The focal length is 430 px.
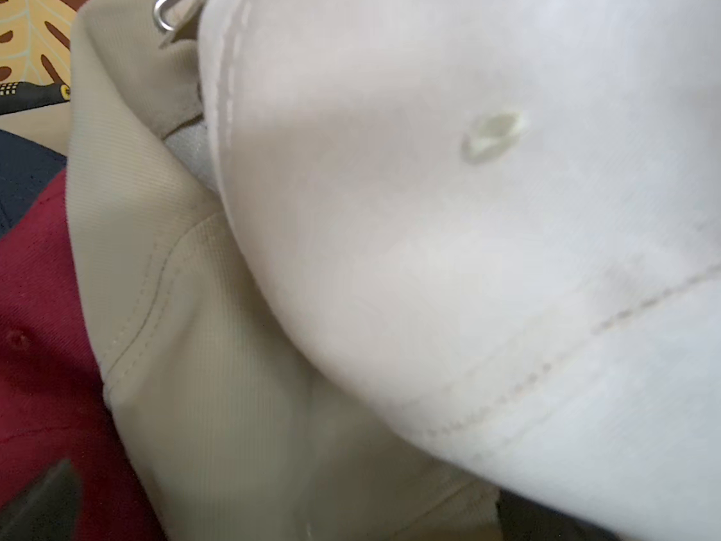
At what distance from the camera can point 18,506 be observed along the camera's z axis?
72 mm

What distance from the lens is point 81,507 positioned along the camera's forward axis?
0.091 metres

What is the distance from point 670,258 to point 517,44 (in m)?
0.030

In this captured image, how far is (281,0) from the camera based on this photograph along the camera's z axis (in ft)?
0.213

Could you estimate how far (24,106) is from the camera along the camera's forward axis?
0.361m

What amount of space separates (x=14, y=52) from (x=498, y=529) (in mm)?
493

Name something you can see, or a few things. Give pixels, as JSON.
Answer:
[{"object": "red cap", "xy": [15, 396]}, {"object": "tan cap", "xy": [215, 396]}]

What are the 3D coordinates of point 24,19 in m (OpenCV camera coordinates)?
(-0.300, -0.210, 0.331)

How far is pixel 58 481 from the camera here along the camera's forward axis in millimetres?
81

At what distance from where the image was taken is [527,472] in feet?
0.212

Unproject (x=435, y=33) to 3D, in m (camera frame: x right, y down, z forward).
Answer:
(0.010, -0.030, 0.058)

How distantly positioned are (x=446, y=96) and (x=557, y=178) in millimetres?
17

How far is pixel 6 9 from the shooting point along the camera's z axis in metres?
0.322

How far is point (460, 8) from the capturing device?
0.186 feet
